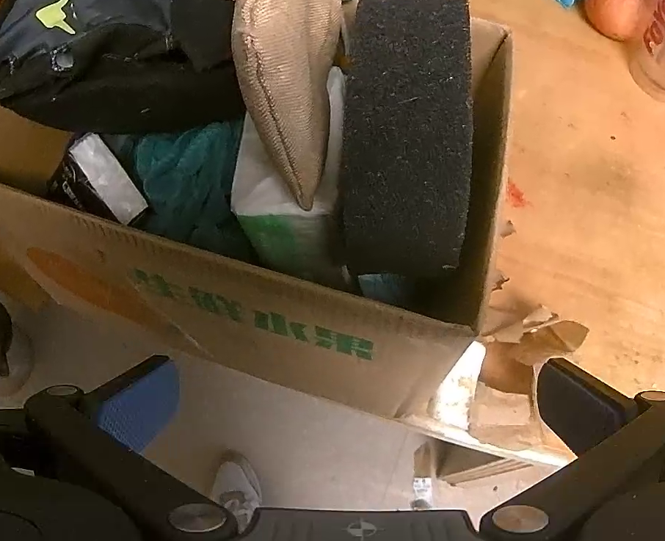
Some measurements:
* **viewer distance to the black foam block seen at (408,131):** 18 cm
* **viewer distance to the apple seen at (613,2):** 44 cm
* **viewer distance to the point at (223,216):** 27 cm
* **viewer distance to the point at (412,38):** 18 cm
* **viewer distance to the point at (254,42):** 15 cm
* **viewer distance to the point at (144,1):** 21 cm
